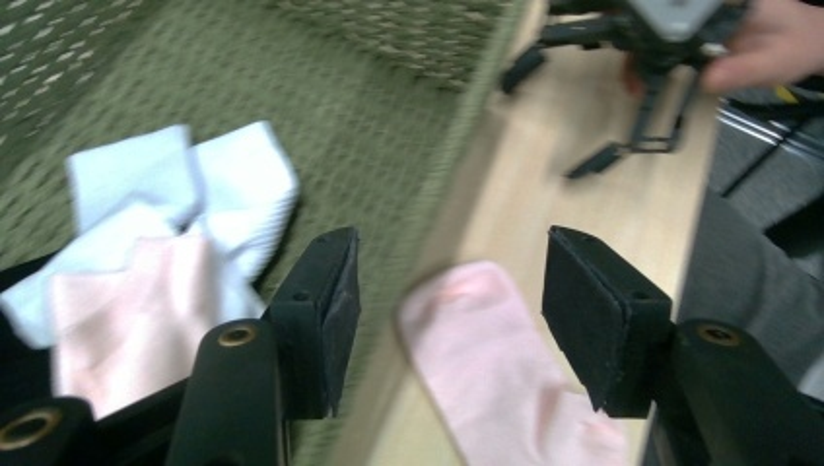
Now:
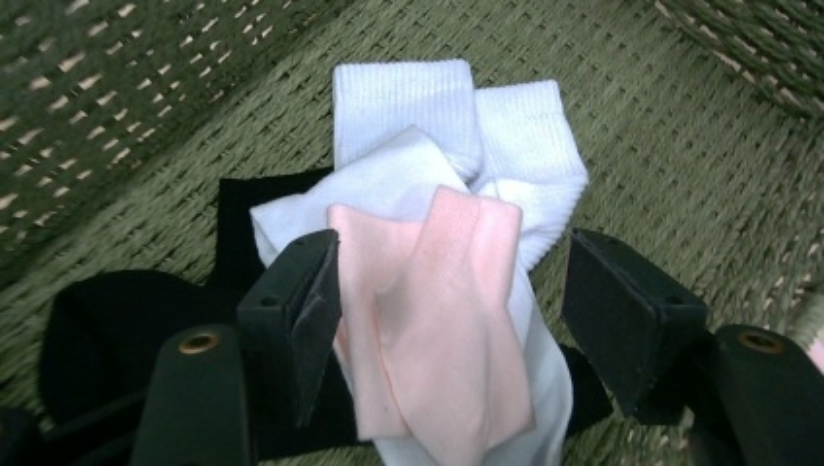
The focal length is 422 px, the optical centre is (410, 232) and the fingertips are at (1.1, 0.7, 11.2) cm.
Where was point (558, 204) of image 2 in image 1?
[268, 219]
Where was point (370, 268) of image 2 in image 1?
[83, 315]
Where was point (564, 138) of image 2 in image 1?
[277, 164]
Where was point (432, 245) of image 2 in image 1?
[132, 284]
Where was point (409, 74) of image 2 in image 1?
[133, 148]
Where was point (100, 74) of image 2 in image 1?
out of view
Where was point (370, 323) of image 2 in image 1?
[82, 363]
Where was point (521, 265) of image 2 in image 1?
[236, 276]
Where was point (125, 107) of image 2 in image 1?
out of view
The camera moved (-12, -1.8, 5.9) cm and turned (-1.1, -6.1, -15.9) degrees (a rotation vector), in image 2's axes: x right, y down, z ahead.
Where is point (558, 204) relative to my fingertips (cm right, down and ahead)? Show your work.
In image 1: (268, 219)
Lens distortion: small
Corrected for the turn = (268, 219) rotated by (1.1, 6.1, 15.9) degrees = (325, 180)
Disparity in x = 325 - 558 = -233 px
Pixels from centre = 325 - 410 = -85 px
Depth = (focal length * move right - pixels from centre * move ahead) / disparity = (422 * (-12) - (-85) * 5.9) / (-233) = (-5064 - (-501.5)) / (-233) = -4562.5 / (-233) = 19.6 cm
Right of the camera = (x - centre x) * depth / focal length = (558 - 410) * 19.6 / 422 = 6.9 cm
Down from the camera = (y - centre y) * depth / focal length = (204 - 232) * 19.6 / 422 = -1.3 cm
Offset = (right, down, depth) - fingertips = (6.9, -1.3, 19.6) - (1.1, 0.7, 11.2) = (5.8, -2.0, 8.4) cm
Between the fingers? no
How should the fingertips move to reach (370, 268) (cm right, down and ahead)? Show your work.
In image 1: (83, 315)
Lens distortion: small
Corrected for the turn = (83, 315) rotated by (1.1, 6.1, 15.9) degrees = (142, 221)
Disparity in x = 142 - 370 = -228 px
Pixels from centre = 142 - 410 = -268 px
Depth = (focal length * move right - pixels from centre * move ahead) / disparity = (422 * (-12) - (-268) * 5.9) / (-228) = (-5064 - (-1581.2)) / (-228) = -3482.8 / (-228) = 15.3 cm
Right of the camera = (x - centre x) * depth / focal length = (370 - 410) * 15.3 / 422 = -1.5 cm
Down from the camera = (y - centre y) * depth / focal length = (268 - 232) * 15.3 / 422 = 1.3 cm
Offset = (right, down, depth) - fingertips = (-1.5, 1.3, 15.3) - (1.1, 0.7, 11.2) = (-2.6, 0.6, 4.1) cm
Between the fingers? no
